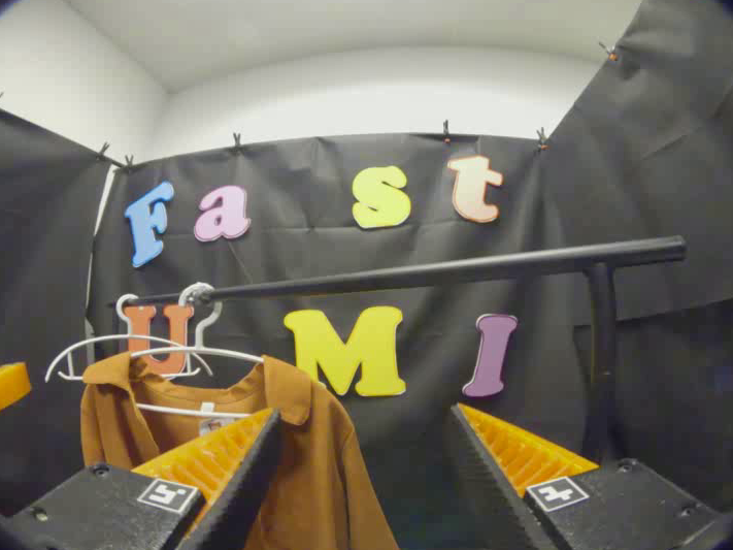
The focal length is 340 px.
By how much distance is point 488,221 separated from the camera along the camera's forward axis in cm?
106.7

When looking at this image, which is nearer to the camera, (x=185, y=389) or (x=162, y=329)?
(x=185, y=389)

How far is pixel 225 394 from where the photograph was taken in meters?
0.402

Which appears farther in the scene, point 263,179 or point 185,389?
point 263,179

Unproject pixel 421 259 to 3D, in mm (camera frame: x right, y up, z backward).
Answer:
(173, 56, -1034)

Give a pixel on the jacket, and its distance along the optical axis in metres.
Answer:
[319,503], 0.331 metres

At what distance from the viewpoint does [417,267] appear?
24.3 centimetres

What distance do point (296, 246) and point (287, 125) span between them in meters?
0.985

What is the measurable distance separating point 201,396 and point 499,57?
8.356 feet

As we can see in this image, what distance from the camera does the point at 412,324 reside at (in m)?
0.969

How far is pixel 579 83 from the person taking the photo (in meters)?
1.584

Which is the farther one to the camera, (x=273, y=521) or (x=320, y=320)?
(x=320, y=320)

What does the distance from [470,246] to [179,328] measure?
100.7cm

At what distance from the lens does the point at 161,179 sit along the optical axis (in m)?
1.119

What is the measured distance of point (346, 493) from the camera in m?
0.372

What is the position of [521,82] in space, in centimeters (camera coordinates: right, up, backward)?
(97.4, 138.7, -158.2)

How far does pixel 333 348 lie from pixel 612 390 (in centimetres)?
84.2

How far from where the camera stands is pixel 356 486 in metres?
0.371
